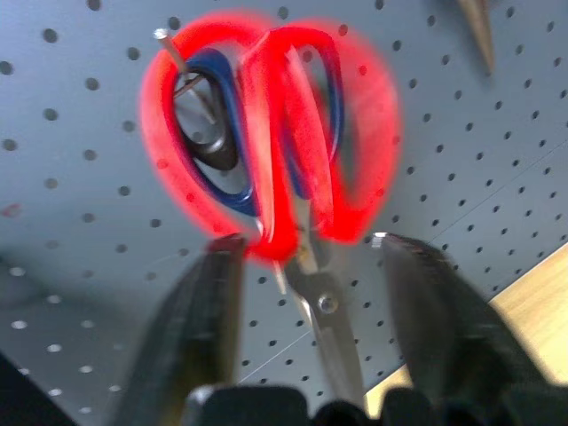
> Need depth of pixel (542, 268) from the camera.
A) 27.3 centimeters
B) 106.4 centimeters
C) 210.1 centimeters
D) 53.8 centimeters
A)
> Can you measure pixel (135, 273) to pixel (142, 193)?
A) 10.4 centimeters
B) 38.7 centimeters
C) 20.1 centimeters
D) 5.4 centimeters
D)
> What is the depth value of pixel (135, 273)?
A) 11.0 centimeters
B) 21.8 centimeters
B)
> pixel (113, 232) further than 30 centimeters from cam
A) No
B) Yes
A)
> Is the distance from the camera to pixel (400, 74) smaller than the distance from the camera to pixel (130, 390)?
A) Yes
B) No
B)
